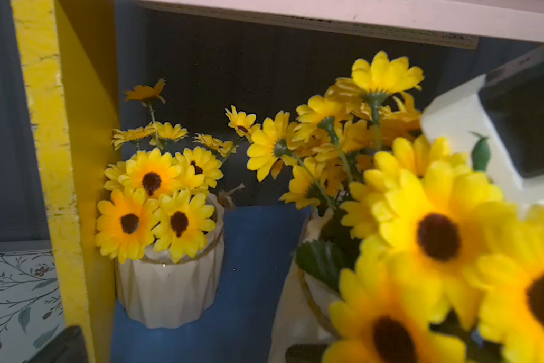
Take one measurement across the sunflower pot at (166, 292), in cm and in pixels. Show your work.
Actual size ~ 9.3 cm
Edge pixels: (128, 314), (224, 240)
Size in pixels = sqrt((224 - 128)**2 + (314 - 240)**2) = 121 px
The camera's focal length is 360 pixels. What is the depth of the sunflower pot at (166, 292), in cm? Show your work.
Depth = focal length * actual size / size in pixels = 360 * 9.3 / 121 = 27.7 cm
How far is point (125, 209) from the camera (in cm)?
19.7
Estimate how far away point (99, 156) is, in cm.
20.7
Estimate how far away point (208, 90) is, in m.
0.506
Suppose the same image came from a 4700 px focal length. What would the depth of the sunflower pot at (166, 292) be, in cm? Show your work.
Depth = focal length * actual size / size in pixels = 4700 * 9.3 / 121 = 361.2 cm
